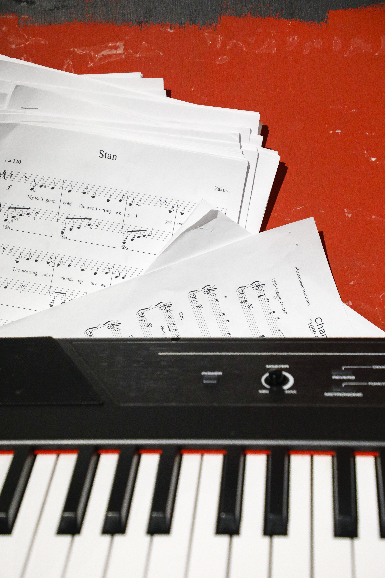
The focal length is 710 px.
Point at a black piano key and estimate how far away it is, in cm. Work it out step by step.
Location: (78, 492)
Edges: (67, 533), (91, 447)
Apparent size = √((91 − 67)² + (533 − 447)²) = 89 px
Real size ≈ 7.5 cm
Distance from the camera = focal length × real size / apparent size = 710 × 7.5 / 89 = 59.8 cm
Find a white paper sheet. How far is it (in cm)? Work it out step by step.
Location: (198, 236)
Edges: (145, 270), (231, 219)
Apparent size = √((231 − 145)² + (270 − 219)²) = 100 px
Real size ≈ 11.2 cm
Distance from the camera = focal length × real size / apparent size = 710 × 11.2 / 100 = 79.5 cm
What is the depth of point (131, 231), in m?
0.831
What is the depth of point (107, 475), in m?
0.604
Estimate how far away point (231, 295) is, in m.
0.783
